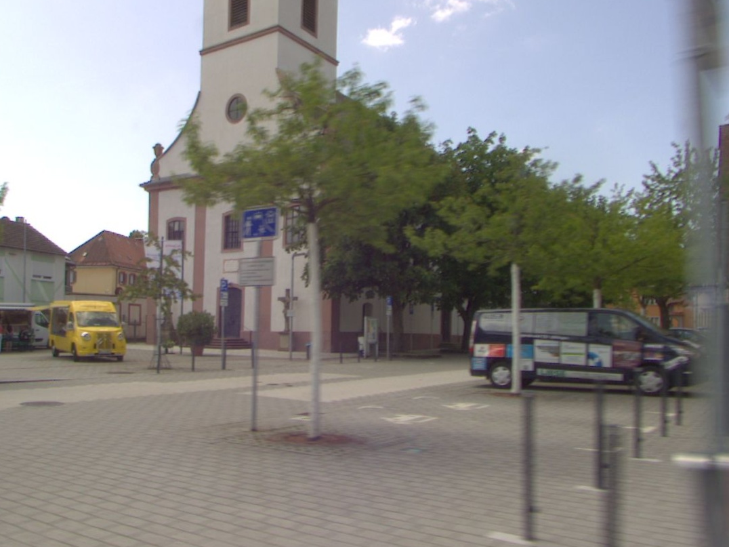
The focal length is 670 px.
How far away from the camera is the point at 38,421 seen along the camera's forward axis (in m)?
9.68

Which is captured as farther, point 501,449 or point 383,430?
point 383,430

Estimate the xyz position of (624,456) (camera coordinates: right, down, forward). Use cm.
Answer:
(307, 212, 842)

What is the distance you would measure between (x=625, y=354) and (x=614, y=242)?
5942 mm

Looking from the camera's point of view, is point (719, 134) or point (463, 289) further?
point (463, 289)

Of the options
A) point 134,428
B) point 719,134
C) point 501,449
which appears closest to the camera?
point 719,134

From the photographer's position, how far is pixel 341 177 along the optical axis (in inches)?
323

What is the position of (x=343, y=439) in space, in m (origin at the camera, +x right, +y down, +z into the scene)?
(-0.29, 2.22, 9.22)

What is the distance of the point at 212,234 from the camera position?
4480 centimetres

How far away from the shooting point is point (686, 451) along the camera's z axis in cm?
897

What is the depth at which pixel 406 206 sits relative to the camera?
9093mm

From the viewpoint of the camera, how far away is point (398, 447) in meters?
8.73

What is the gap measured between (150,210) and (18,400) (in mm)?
37538

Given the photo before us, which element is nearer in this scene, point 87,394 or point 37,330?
point 87,394

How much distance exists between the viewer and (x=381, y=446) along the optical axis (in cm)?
868

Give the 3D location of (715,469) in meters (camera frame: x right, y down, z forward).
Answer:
(3.77, 2.07, 7.80)

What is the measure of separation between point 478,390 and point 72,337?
16.9m

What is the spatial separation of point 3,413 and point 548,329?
12.5 meters

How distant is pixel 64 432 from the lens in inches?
348

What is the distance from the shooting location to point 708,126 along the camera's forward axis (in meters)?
2.28

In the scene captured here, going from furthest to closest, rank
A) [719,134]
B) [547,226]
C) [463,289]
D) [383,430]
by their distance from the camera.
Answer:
[463,289] → [547,226] → [383,430] → [719,134]

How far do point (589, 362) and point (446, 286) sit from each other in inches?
827

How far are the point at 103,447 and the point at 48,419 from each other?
270cm
